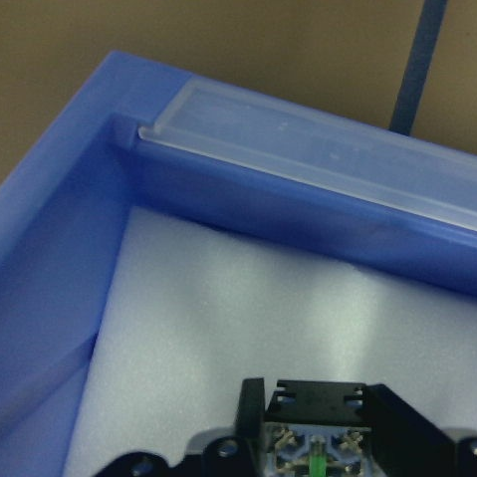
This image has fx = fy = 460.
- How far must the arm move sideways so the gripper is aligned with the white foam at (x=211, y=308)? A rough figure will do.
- 4 cm left.
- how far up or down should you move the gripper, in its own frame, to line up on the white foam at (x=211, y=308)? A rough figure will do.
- 3 cm up.
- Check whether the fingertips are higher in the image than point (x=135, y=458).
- Yes.
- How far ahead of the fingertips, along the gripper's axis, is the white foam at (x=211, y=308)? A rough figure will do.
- 2 cm.
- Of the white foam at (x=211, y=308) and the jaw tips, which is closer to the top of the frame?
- The white foam at (x=211, y=308).
